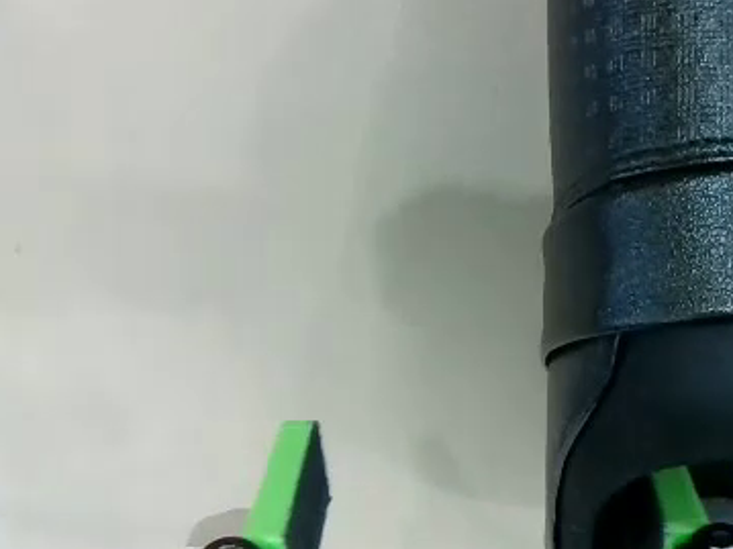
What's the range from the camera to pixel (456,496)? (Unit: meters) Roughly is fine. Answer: The camera is 0.24 meters from pixel (456,496).
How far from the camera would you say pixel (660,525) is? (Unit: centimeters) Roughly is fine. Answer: Close to 10 centimeters.
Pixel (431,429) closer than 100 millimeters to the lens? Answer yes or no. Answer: No.
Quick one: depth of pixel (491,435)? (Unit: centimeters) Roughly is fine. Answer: Somewhere near 22 centimeters.
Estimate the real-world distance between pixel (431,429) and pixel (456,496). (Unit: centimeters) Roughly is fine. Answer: It comes to 3 centimeters.
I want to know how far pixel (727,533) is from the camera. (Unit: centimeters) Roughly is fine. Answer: 9 centimeters.
